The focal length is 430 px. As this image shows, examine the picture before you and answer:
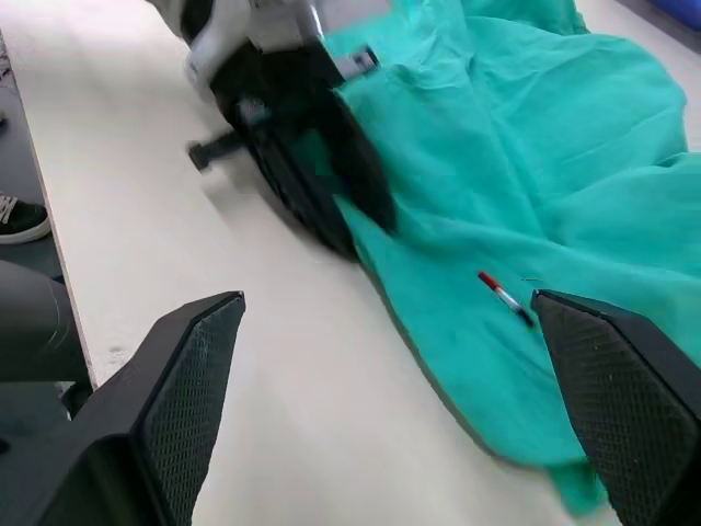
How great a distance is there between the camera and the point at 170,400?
6.4 cm

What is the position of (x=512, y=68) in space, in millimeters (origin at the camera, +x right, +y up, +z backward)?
(119, 142, -310)

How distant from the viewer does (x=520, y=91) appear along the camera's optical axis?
29.4cm

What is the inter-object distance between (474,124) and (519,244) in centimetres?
7.7

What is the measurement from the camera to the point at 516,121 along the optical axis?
0.283 metres

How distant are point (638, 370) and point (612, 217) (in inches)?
7.16

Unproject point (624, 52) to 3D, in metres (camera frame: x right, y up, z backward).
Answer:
(0.189, 0.145, -0.292)

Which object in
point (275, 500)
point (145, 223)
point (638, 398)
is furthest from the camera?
point (145, 223)

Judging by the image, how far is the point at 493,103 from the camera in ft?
0.958

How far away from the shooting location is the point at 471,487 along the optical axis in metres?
0.157

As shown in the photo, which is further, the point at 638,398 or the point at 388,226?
the point at 388,226

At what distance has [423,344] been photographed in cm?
18.4

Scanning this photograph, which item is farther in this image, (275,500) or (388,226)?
(388,226)

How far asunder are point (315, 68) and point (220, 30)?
4.6cm

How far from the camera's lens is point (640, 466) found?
0.067m

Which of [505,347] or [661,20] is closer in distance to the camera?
[505,347]

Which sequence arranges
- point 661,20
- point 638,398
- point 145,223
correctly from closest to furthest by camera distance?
point 638,398
point 145,223
point 661,20

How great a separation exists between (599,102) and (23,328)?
455 mm

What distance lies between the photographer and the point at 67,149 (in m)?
0.221

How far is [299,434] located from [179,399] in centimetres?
10.1

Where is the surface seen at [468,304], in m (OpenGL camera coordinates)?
(0.055, -0.018, -0.199)

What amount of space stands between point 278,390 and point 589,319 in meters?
0.119

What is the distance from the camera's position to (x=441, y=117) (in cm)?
24.0
